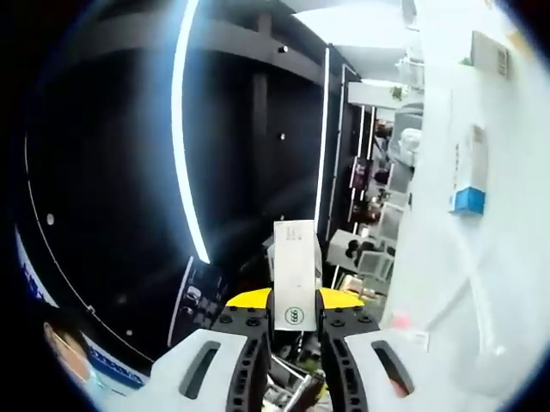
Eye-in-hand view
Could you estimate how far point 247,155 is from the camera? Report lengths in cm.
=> 252.5 cm
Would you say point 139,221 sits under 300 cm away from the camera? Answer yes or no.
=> yes
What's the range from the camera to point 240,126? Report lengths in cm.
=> 227.0 cm
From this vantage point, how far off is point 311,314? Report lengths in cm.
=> 9.7 cm
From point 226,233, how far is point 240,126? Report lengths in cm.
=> 153.9 cm
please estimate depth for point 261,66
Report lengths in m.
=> 2.201 m
